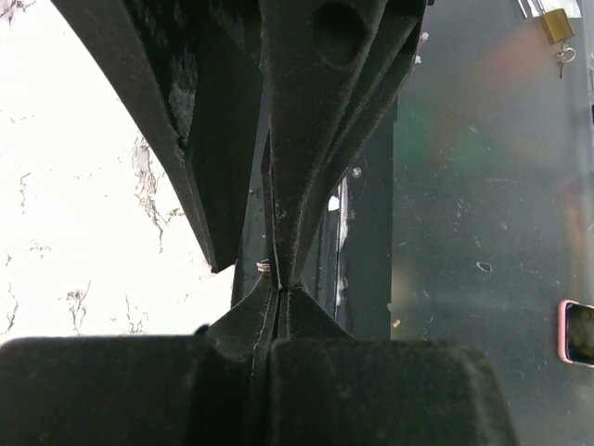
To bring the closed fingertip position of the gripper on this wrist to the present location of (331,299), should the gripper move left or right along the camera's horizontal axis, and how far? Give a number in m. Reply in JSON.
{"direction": "right", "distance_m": 0.036}

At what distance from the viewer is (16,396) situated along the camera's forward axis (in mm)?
31

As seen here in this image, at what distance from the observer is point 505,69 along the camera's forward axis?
50.2 cm

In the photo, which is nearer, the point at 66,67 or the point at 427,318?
the point at 66,67

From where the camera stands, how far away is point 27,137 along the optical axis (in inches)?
10.25

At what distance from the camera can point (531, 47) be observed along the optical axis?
53.5cm

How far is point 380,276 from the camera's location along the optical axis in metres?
0.36

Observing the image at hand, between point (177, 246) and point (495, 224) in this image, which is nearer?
point (177, 246)

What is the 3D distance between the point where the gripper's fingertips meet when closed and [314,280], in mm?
189

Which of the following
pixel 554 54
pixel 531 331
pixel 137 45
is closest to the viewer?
pixel 137 45

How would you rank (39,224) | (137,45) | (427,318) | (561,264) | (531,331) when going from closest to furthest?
(137,45), (39,224), (427,318), (531,331), (561,264)

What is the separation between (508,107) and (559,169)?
0.12 meters

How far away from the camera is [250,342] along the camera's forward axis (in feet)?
0.24

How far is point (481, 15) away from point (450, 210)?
0.30 m

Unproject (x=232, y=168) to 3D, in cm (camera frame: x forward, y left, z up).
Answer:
(10.9, 2.0, 1.8)

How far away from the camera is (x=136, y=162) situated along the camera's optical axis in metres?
0.29

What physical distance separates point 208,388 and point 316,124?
46 mm

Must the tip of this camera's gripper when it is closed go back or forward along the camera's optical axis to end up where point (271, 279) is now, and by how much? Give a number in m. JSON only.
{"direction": "back", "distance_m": 0.027}

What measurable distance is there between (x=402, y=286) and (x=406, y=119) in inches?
7.37

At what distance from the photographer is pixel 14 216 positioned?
25.0cm

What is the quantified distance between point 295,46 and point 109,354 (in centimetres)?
4.7

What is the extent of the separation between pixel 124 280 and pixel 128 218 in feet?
0.15

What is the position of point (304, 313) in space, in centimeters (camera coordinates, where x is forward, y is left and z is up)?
(9.3, -0.1, -2.2)

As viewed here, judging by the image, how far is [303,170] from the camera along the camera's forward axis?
2.92 inches

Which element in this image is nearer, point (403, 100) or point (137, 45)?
point (137, 45)

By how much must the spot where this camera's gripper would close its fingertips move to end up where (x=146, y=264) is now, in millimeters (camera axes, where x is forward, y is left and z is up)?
(130, 112, -10)

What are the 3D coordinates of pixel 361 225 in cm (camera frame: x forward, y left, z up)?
(36.3, -6.2, 0.2)
